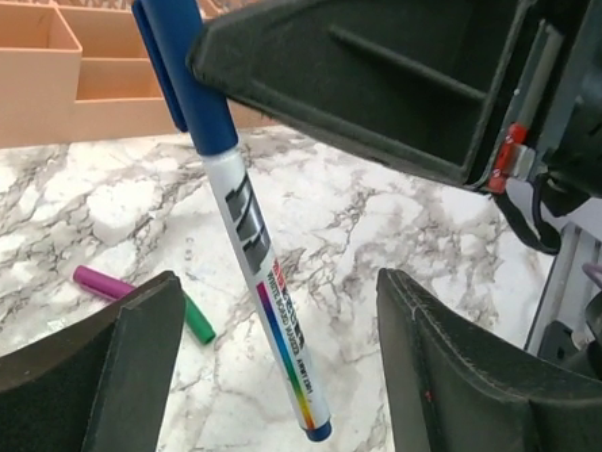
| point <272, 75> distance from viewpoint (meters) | 0.12 |
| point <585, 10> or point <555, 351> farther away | point <555, 351> |
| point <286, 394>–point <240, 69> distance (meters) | 0.28 |
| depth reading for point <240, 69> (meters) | 0.12 |
